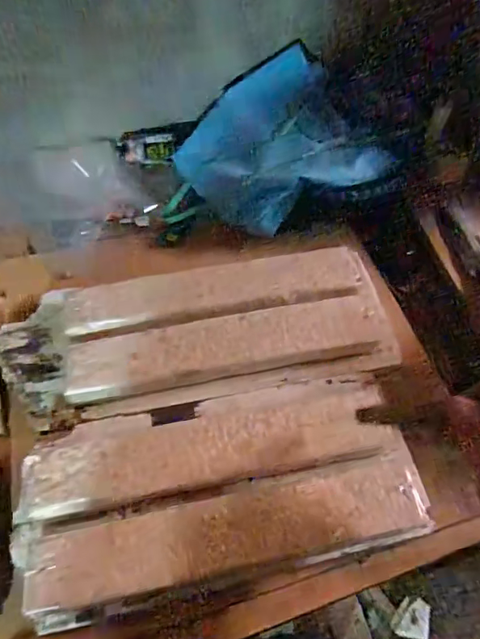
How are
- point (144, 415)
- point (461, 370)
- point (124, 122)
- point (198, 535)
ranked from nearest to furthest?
point (198, 535) < point (144, 415) < point (461, 370) < point (124, 122)

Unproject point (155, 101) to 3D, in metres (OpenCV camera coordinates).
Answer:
(-0.131, -0.340, 0.769)

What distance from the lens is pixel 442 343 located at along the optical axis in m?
0.70

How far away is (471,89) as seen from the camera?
2.269ft

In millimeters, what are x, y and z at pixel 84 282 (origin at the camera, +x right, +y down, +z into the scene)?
(-219, -52, 696)

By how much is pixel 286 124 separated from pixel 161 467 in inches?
20.11

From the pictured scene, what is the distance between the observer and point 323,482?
499 mm

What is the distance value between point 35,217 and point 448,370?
0.66 metres

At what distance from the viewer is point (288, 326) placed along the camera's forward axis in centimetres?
58.8

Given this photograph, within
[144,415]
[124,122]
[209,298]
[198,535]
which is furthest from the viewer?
[124,122]

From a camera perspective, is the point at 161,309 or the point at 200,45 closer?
the point at 161,309

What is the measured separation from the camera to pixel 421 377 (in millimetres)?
602

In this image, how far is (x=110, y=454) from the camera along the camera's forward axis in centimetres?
49.4

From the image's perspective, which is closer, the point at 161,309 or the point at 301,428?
the point at 301,428

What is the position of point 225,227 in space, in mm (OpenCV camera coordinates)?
(-22, -138, 739)

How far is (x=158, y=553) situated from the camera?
469 millimetres

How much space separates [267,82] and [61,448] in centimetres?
56.6

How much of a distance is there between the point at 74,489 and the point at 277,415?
215mm

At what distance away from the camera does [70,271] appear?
69.9 centimetres

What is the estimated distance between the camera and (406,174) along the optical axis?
2.334 ft

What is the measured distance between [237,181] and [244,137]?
0.06 metres

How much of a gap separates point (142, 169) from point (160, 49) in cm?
17.9

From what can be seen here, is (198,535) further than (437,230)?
No
